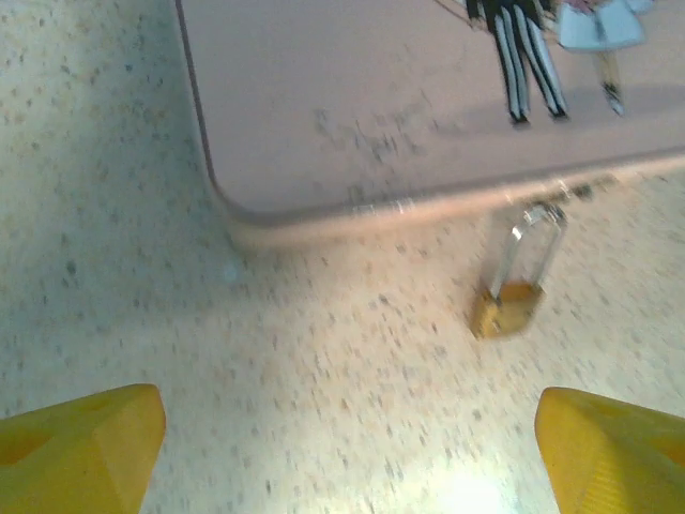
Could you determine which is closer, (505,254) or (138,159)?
(138,159)

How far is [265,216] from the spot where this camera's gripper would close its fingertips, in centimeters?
5.0

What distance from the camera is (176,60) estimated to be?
0.624 ft

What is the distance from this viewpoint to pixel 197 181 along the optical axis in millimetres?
187

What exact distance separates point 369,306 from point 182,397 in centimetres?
9.2

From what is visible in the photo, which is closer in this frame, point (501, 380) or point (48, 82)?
point (48, 82)

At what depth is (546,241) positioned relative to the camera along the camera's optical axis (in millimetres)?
225

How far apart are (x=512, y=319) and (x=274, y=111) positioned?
0.484 feet

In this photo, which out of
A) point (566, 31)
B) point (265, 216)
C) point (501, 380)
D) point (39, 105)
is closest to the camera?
point (265, 216)

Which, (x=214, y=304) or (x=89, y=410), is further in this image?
(x=214, y=304)

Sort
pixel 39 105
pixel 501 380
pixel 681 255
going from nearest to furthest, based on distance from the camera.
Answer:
pixel 39 105, pixel 501 380, pixel 681 255

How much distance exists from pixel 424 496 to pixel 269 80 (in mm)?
190

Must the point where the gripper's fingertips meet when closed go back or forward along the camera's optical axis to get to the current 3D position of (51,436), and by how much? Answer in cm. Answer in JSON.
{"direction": "back", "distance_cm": 2.4}

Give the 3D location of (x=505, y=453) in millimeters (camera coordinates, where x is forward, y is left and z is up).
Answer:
(207, -82, -99)

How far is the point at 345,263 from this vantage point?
19.8 cm

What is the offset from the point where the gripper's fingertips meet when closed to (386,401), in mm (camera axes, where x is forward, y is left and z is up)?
(103, -20, -34)

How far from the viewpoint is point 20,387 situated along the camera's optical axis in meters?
0.164

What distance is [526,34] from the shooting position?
13.1cm

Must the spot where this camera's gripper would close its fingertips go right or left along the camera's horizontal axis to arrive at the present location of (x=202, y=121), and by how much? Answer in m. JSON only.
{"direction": "left", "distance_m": 0.037}

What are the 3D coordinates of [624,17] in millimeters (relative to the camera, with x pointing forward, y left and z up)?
(142, -97, 82)

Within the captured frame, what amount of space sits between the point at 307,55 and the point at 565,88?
0.084 metres

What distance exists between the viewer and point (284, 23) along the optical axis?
0.112 metres

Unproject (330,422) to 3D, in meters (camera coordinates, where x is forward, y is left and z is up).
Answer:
(0.189, 0.006, -0.076)

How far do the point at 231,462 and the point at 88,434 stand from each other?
12.5cm

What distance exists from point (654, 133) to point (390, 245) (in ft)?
0.364

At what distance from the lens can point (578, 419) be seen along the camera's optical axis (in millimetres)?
77

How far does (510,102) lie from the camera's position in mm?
127
